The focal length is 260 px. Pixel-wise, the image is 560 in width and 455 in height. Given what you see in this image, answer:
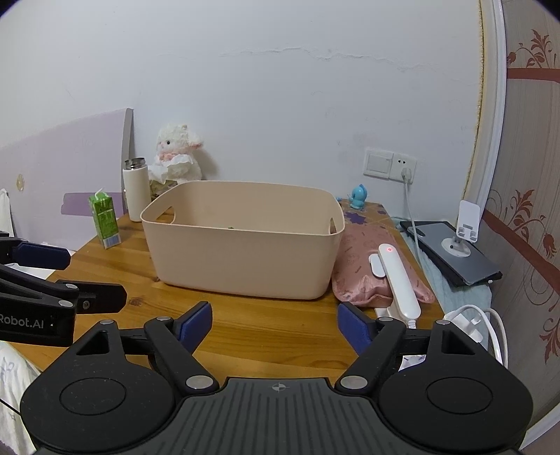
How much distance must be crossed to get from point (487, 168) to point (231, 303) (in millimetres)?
902

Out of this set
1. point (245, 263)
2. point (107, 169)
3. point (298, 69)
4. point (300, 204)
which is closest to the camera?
point (245, 263)

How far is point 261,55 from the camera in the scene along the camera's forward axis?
62.0 cm

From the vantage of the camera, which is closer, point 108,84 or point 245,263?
point 245,263

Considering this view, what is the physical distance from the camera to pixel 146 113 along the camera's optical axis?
0.725m

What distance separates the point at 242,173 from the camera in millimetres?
816

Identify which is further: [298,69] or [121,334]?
[298,69]

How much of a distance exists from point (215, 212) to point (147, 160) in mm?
505

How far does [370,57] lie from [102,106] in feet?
3.064

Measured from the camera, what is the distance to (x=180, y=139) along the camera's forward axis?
0.674 metres

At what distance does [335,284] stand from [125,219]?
1.796 feet

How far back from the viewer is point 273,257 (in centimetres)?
33.5

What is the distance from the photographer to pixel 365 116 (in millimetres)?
686

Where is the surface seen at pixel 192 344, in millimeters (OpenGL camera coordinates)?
(-37, -42, -101)

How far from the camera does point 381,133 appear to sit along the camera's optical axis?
0.706m

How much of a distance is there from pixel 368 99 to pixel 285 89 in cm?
24.8

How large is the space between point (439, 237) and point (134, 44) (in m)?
1.196

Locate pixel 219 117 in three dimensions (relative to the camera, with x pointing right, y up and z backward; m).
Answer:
(-0.189, 0.396, -0.727)

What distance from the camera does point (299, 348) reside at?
1.021 ft

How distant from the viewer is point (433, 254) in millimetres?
627

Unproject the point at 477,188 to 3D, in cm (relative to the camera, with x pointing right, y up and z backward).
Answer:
(69.5, 20.3, -71.3)

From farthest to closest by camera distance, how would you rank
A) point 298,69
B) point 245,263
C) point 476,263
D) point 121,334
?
point 298,69, point 476,263, point 245,263, point 121,334

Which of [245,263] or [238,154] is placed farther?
[238,154]
